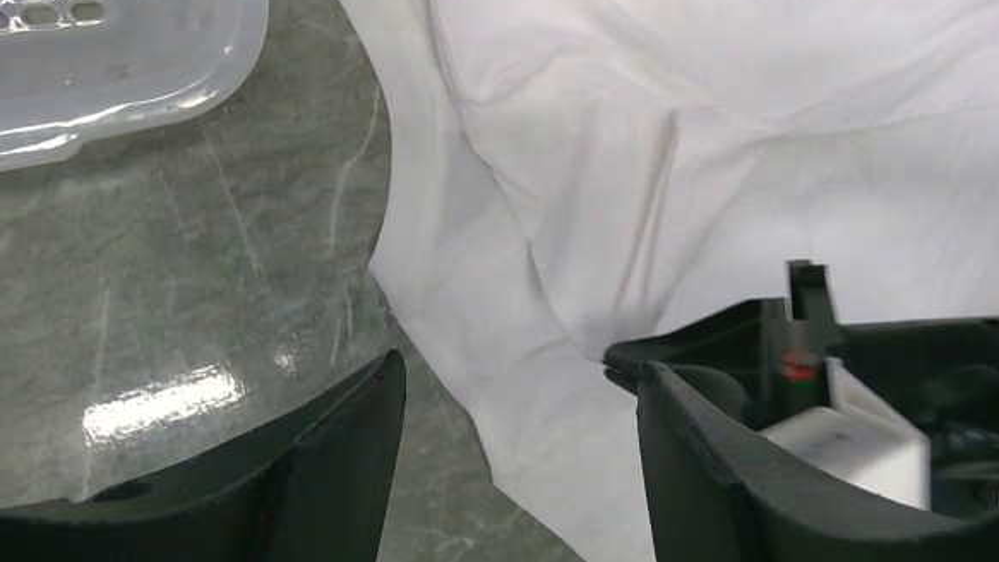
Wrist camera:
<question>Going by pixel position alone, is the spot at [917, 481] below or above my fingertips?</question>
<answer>below</answer>
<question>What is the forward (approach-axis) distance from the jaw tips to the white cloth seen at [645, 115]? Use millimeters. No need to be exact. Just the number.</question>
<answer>254</answer>
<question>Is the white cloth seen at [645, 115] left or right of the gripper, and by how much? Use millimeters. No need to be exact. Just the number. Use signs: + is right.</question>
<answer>+61</answer>
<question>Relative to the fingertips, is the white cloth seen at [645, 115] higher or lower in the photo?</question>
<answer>higher</answer>
